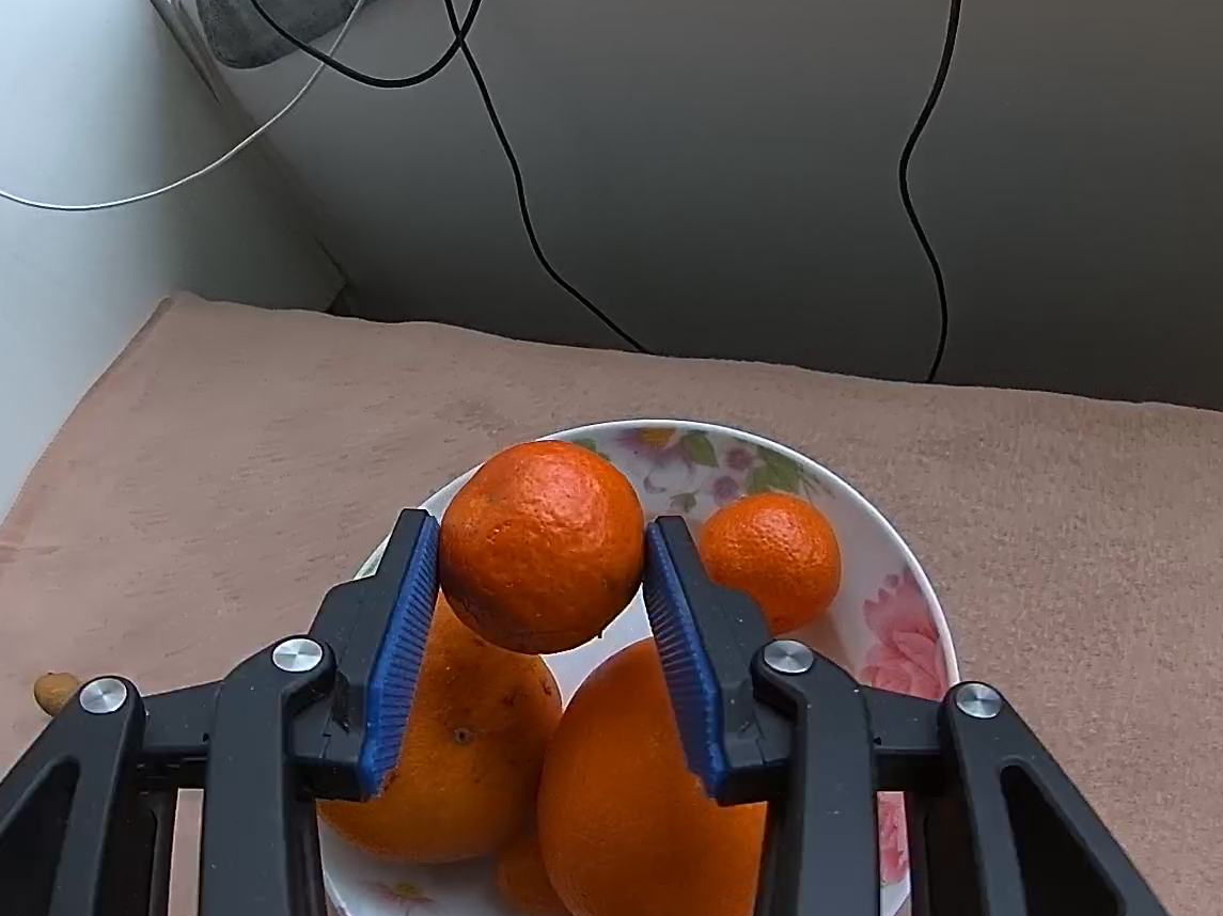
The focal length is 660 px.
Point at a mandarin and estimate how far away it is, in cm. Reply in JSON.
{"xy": [542, 546], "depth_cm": 10.5}
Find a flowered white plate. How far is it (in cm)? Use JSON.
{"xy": [894, 552], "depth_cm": 14.0}
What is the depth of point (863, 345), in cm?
37.1
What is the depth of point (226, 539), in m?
0.275
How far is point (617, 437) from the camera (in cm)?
19.6
